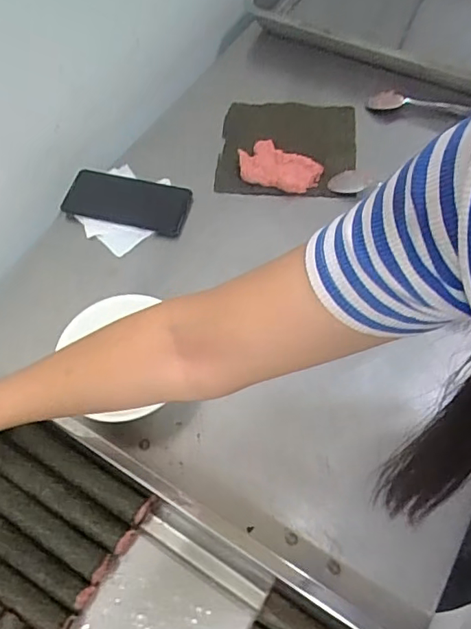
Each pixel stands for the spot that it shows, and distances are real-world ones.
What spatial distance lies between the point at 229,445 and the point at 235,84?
56.1cm

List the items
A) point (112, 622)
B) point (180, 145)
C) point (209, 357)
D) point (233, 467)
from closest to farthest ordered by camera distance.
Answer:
point (209, 357), point (112, 622), point (233, 467), point (180, 145)

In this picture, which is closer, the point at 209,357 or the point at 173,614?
the point at 209,357

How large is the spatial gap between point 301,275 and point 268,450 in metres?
0.312

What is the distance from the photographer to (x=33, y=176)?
748mm

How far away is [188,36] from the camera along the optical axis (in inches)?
40.89

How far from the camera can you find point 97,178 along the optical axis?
75.3 cm

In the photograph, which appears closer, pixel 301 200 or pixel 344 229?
pixel 344 229

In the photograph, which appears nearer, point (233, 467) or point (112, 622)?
point (112, 622)

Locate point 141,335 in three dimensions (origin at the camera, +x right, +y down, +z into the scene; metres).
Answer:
(-0.065, 0.014, 0.365)

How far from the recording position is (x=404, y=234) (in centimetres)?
24.1

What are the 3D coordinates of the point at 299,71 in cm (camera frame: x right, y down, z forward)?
(10.2, -39.2, 84.7)

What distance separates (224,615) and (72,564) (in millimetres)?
147

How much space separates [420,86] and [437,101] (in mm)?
35

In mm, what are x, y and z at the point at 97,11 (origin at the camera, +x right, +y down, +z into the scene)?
(-222, -489, 854)

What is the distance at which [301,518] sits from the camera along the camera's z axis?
51.5 centimetres

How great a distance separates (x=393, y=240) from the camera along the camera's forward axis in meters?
0.246

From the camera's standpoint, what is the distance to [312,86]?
82.3 cm

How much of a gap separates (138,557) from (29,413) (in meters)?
0.190

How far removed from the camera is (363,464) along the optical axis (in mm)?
532

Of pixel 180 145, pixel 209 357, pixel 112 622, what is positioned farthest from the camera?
pixel 180 145

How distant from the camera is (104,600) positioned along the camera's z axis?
48.9cm

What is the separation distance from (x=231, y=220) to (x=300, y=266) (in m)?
0.431
